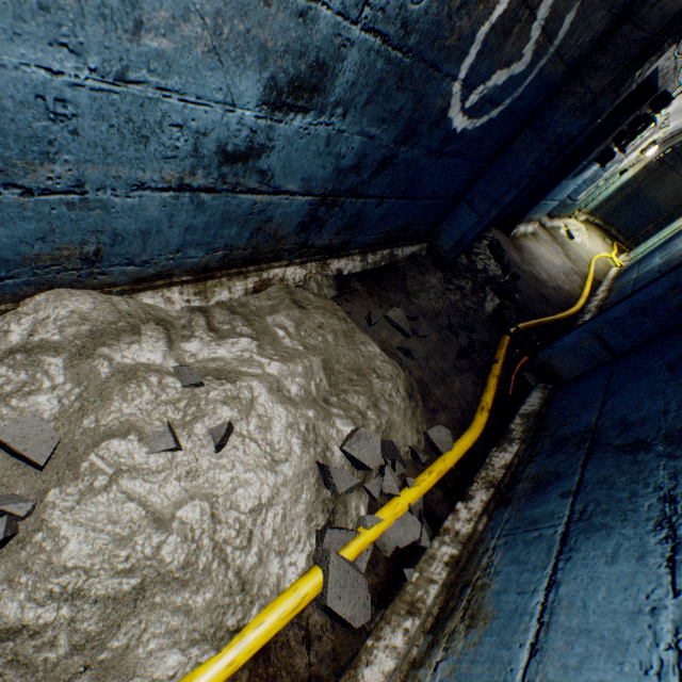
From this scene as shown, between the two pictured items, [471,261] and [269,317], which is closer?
[269,317]

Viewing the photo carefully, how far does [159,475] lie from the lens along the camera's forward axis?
1132 mm

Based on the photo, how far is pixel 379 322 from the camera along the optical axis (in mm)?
2387

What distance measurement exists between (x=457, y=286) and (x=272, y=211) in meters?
2.21

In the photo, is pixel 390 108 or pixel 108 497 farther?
pixel 390 108

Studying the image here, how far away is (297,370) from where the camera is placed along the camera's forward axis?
163 cm

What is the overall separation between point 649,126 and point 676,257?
5.65 ft

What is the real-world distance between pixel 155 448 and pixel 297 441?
53 centimetres

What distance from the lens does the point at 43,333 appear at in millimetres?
1144

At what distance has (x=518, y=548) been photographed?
4.22 feet

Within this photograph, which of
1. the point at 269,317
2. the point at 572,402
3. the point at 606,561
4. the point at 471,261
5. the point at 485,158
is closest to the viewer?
the point at 606,561

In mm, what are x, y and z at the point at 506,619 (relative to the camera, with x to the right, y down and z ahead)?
(496, 835, 1021)

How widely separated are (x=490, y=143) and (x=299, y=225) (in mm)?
1575

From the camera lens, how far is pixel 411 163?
194 cm

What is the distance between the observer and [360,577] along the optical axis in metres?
1.34

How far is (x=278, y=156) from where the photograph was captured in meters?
1.31

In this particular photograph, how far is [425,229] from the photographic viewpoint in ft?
9.77

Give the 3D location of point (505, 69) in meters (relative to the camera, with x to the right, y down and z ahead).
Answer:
(0.85, -1.39, 1.75)

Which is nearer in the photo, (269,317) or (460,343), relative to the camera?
(269,317)

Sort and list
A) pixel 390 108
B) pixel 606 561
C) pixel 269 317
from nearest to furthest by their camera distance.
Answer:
pixel 606 561
pixel 390 108
pixel 269 317

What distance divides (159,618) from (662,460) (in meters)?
1.68

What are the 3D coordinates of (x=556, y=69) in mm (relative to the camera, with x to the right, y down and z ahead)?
(1314, -1651, 2076)

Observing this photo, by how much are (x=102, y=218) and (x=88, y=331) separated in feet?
1.30
